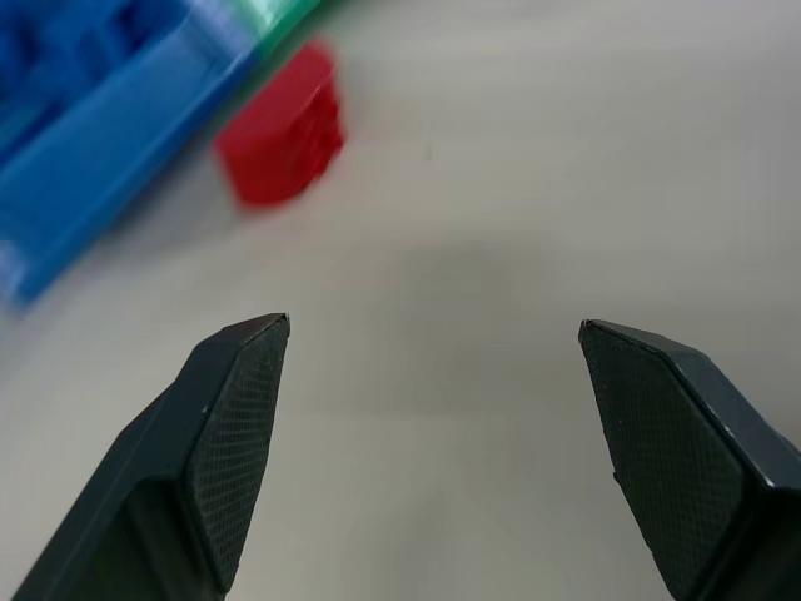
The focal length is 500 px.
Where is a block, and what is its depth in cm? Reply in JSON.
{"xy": [282, 138], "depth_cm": 17.4}
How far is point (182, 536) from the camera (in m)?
0.061
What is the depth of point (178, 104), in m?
0.182
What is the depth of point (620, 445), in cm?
8.4
